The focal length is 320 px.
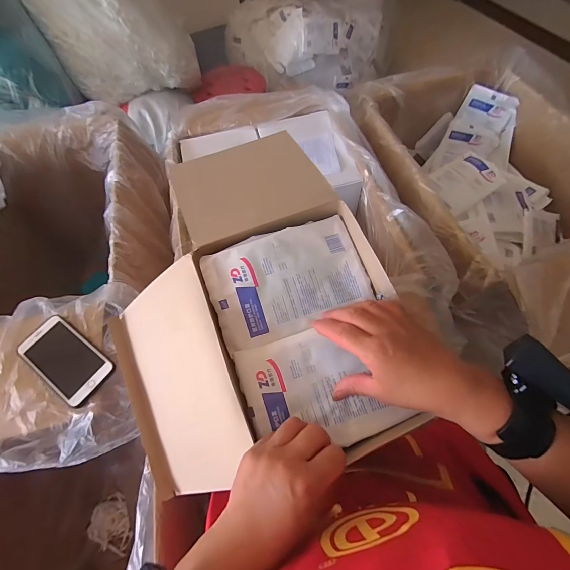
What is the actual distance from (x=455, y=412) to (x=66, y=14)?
151.3 cm

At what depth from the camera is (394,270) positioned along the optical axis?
63.8 centimetres

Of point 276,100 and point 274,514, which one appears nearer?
point 274,514

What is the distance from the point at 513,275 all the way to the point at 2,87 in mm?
1436

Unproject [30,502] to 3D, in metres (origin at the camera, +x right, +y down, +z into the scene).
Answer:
(-0.540, 0.463, 0.689)

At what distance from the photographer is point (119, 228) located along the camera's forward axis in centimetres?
67.1

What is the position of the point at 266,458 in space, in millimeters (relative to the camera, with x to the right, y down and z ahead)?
(-16, 154, 285)

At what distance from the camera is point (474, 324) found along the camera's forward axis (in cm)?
61.4

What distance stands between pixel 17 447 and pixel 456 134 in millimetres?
1212

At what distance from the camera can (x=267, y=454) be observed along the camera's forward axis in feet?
0.947

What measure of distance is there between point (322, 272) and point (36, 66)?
122.5 centimetres

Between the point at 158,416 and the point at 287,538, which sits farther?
the point at 158,416

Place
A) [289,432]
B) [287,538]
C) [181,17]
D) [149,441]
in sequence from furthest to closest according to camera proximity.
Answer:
[181,17], [149,441], [289,432], [287,538]

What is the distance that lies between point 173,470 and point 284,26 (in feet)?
5.793

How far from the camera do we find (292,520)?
0.255 metres

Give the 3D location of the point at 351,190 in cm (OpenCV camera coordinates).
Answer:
(15.7, -22.3, 74.6)

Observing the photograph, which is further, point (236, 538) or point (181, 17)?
point (181, 17)

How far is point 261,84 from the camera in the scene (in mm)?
1424

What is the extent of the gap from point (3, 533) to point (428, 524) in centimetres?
80.9

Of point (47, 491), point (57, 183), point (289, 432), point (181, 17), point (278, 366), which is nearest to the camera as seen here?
point (289, 432)

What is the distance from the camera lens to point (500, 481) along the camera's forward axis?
15.37 inches

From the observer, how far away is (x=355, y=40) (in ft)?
4.965

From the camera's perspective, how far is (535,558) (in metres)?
0.221
